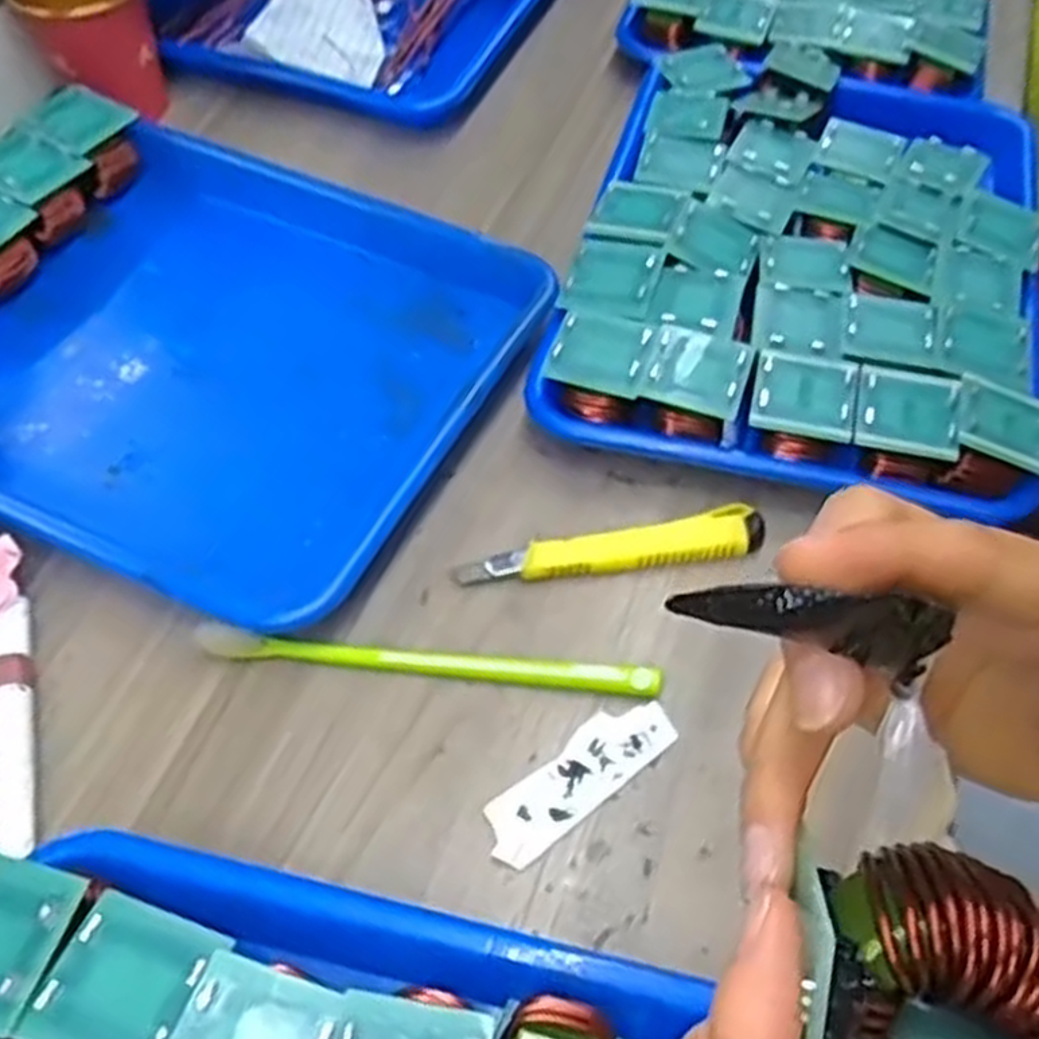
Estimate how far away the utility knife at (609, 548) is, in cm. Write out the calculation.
Edges: (458, 583), (765, 526)
True size across the view ≈ 13.9 cm
Apparent size = sqrt((765 - 458)^2 + (583 - 526)^2) = 312 px
Focal length ≈ 1010 px
Depth = focal length * true size / apparent size = 1010 * 13.9 / 312 = 45.0 cm
